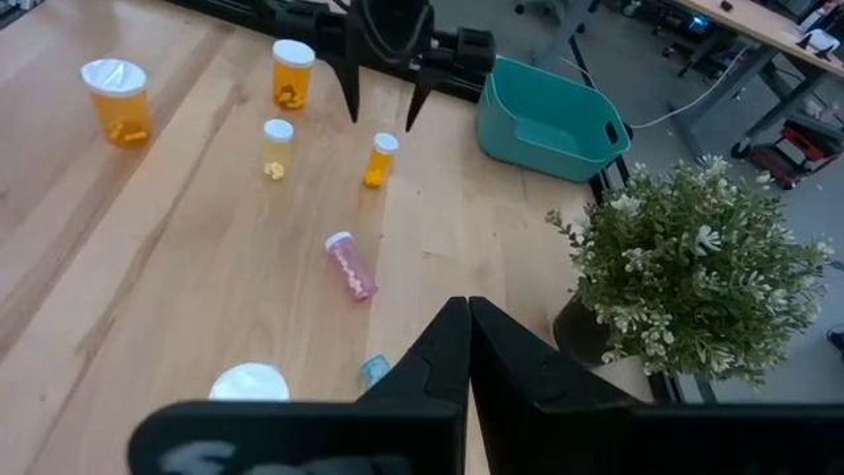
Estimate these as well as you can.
1. After a horizontal mirror of the image, is the plant found to the left or right of the white cap at 112,77?
Left
2. In this photo, which edge of the plant faces toward the pink bottle at 340,248: left or right?
Left
3. Hauling the white cap at 112,77 over to the pink bottle at 340,248, which side of the white cap at 112,77 is the leading side, left or right?
Right
